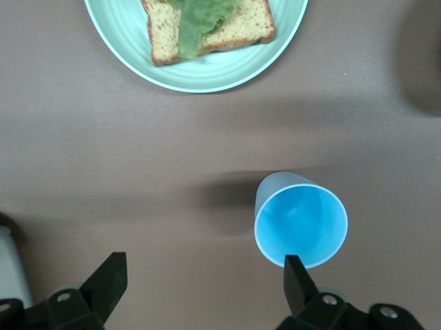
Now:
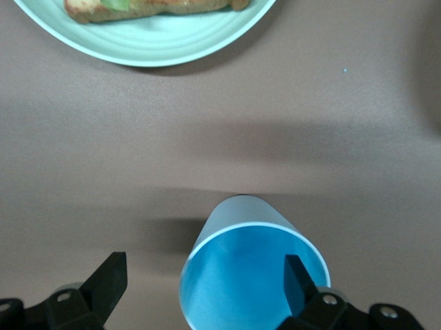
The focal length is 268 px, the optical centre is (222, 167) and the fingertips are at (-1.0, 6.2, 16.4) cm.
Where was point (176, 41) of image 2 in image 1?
[224, 69]
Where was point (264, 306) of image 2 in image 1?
[306, 243]
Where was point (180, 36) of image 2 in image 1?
[226, 66]
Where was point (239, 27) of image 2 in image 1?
[268, 55]
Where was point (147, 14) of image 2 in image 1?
[203, 54]
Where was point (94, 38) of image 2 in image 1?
[168, 75]
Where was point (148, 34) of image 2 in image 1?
[203, 67]
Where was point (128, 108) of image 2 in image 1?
[193, 119]
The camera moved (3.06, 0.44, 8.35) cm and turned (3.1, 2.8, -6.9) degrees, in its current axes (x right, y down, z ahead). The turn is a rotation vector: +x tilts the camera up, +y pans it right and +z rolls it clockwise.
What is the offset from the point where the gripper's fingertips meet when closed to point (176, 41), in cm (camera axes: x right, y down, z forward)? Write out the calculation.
In image 1: (224, 69)
Lens distortion: small
Without the rotation = (224, 69) rotated by (-3.1, -2.8, 6.9) degrees = (222, 85)
Disparity in x = 222 - 176 = 46 px
Pixels from centre = 222 - 222 = 0 px
Depth = (focal length × move right - pixels from centre × move ahead) / disparity = (268 × 3.06 - 0 × 8.35) / 46 = (820.08 - 0) / 46 = 820.08 / 46 = 17.8 cm
Right of the camera = (x - centre x) × depth / focal length = (176 - 222) × 17.8 / 268 = -3.1 cm
Down from the camera = (y - centre y) × depth / focal length = (41 - 167) × 17.8 / 268 = -8.4 cm
Offset = (right, down, depth) - fingertips = (-3.1, -8.4, 17.8) - (-1.0, 6.2, 16.4) = (-2.1, -14.6, 1.4) cm
Would closing now pinch that exact spot? no
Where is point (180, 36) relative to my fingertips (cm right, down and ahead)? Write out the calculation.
In image 1: (226, 66)
Lens distortion: small
Without the rotation = (226, 66) rotated by (-3.1, -2.8, 6.9) degrees = (224, 83)
Disparity in y = 83 - 36 = 47 px
Pixels from centre = 83 - 167 = -84 px
Depth = (focal length × move down - pixels from centre × move ahead) / disparity = (268 × 0.44 - (-84) × 8.35) / 47 = (117.92 - (-701.4)) / 47 = 819.32 / 47 = 17.4 cm
Right of the camera = (x - centre x) × depth / focal length = (180 - 222) × 17.4 / 268 = -2.7 cm
Down from the camera = (y - centre y) × depth / focal length = (36 - 167) × 17.4 / 268 = -8.5 cm
Offset = (right, down, depth) - fingertips = (-2.7, -8.5, 17.4) - (-1.0, 6.2, 16.4) = (-1.7, -14.7, 1.0) cm
Would closing now pinch that exact spot? no
